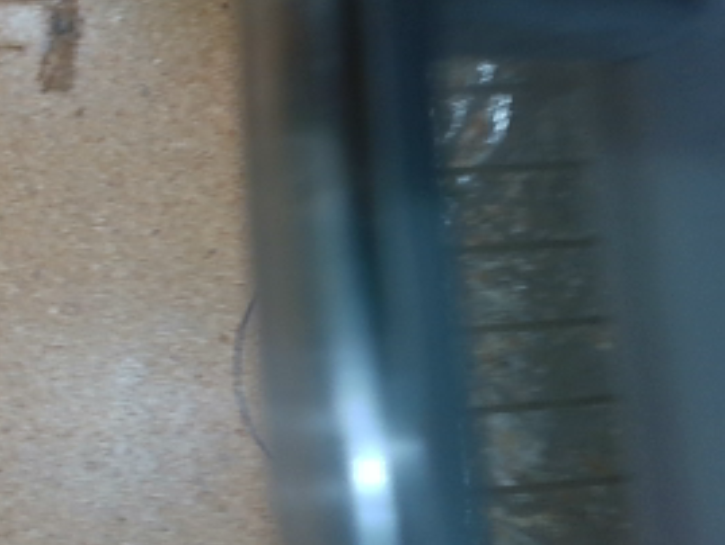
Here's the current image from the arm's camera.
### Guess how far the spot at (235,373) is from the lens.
12.2 in

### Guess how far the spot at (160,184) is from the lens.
12.0 in

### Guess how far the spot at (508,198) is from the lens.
9.9 in

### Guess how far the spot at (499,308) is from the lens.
9.9 in

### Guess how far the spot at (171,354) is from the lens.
12.1 in

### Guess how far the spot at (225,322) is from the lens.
12.2 in

